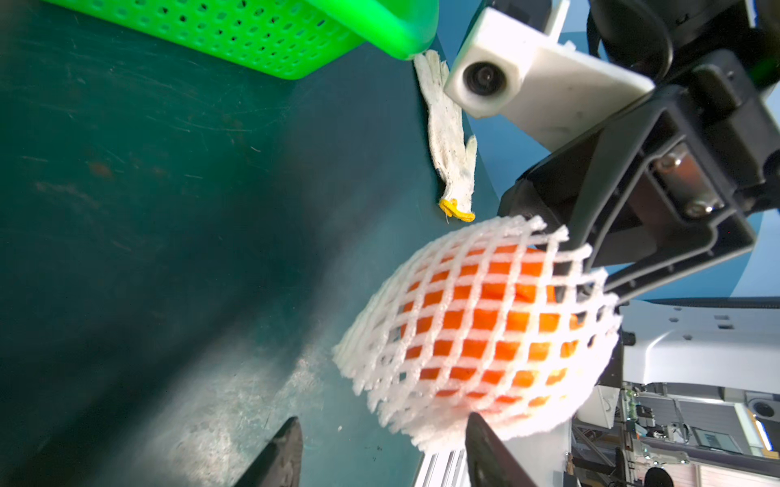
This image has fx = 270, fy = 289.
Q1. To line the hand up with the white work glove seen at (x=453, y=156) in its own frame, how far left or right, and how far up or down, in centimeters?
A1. 8.7 cm to the right, 4.1 cm up

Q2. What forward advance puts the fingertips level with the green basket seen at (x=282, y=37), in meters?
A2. 0.108 m

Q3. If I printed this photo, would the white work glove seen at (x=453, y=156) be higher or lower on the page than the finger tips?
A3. higher

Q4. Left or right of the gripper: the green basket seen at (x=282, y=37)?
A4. left

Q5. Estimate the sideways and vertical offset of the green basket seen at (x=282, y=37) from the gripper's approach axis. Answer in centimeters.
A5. 5.2 cm to the left, 11.9 cm up

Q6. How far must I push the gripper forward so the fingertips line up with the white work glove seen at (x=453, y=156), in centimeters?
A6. 30.2 cm

